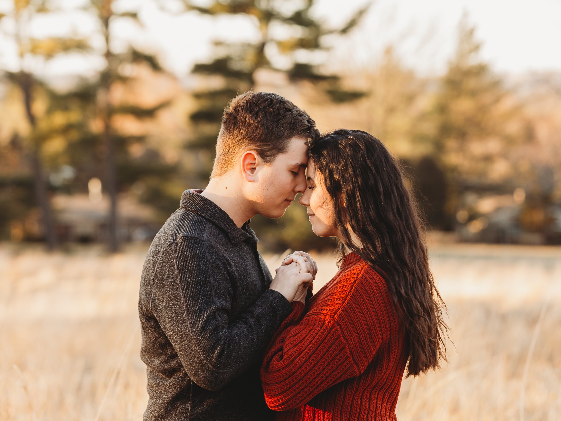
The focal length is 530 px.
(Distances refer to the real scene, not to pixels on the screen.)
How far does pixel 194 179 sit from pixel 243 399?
742 inches

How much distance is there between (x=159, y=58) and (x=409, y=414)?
53.9 feet

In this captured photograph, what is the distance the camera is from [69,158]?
18.0 meters

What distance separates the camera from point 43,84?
1948 centimetres

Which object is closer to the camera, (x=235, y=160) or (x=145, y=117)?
(x=235, y=160)

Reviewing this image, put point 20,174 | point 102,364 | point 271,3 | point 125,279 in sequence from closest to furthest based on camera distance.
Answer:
point 102,364 < point 125,279 < point 271,3 < point 20,174

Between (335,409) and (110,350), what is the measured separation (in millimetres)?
4011

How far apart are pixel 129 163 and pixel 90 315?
13.3m

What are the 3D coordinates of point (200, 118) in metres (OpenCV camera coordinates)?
(-2.51, -2.88, 16.76)

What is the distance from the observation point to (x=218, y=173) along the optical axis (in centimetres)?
210

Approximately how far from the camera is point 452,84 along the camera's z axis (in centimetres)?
3131

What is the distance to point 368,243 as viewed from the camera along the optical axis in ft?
6.14

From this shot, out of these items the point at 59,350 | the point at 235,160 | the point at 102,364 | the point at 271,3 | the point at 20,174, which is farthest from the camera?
the point at 20,174

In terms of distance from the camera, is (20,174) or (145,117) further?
(20,174)

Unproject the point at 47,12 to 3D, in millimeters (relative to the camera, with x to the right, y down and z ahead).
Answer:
(-7603, -6453, 17613)

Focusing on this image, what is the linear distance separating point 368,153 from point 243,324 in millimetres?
734

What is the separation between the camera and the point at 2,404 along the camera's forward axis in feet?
10.2

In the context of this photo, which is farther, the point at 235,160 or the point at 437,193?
the point at 437,193

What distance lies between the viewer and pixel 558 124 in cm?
3818

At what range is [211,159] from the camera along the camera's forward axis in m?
17.9

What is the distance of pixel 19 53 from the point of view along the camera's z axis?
1852 centimetres

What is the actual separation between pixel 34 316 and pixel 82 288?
209 cm

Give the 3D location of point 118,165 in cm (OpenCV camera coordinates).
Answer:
(-584, -163, 1937)
